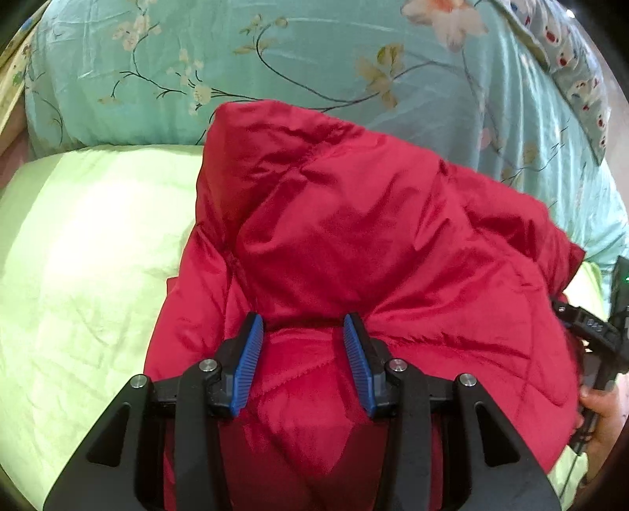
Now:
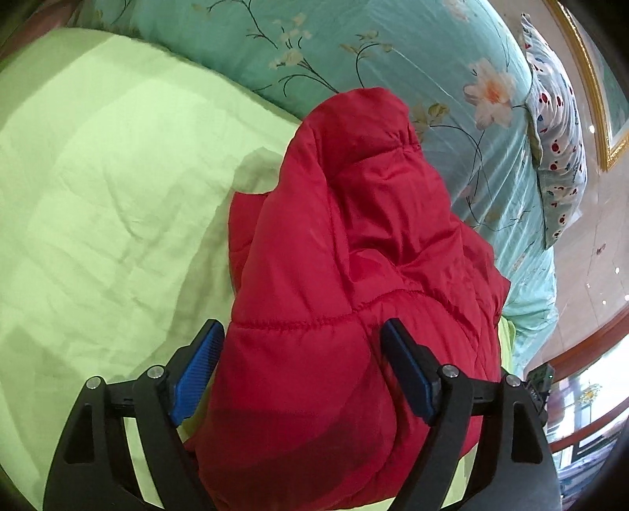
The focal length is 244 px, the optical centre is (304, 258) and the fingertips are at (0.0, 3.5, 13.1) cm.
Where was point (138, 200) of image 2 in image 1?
[97, 310]
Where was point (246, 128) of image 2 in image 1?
[185, 192]
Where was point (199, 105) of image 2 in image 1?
[138, 191]
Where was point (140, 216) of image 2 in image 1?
[101, 324]
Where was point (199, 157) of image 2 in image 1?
[141, 248]
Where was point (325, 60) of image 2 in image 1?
[231, 76]
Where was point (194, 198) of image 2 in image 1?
[142, 292]
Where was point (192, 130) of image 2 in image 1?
[132, 222]
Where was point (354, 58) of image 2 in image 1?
[256, 55]
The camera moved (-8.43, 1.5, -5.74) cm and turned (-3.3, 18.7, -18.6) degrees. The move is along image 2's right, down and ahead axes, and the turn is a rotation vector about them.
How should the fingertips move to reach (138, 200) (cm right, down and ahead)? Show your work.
Match in image 1: (97, 310)
Lens distortion: too large to triangulate
Depth by eye ≈ 13.4 cm
Right of the camera ≈ -11.3 cm
Down from the camera ≈ -3.9 cm
Offset = (right, down, depth) - fingertips = (-11.3, -3.9, 13.4) - (0.0, 3.5, 13.1) = (-11.3, -7.4, 0.3) cm
Would closing now pinch that exact spot? no
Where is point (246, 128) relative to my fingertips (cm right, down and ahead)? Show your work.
Match in image 1: (185, 192)
Lens distortion: large, but it mostly cancels out here
Corrected for the turn = (185, 192) rotated by (3.3, -18.7, 18.6) degrees = (101, 99)
Disparity in x = 101 - 246 = -145 px
Pixels from centre = 101 - 304 = -203 px
Depth = (focal length × move right - pixels from centre × move ahead) / disparity = (244 × (-8.43) - (-203) × (-5.74)) / (-145) = (-2056.92 - 1165.22) / (-145) = -3222.14 / (-145) = 22.2 cm
Right of the camera ≈ -6.0 cm
Down from the camera ≈ -13.4 cm
Offset = (right, down, depth) - fingertips = (-6.0, -13.4, 22.2) - (0.0, 3.5, 13.1) = (-6.0, -16.9, 9.1) cm
Would closing now pinch that exact spot? no
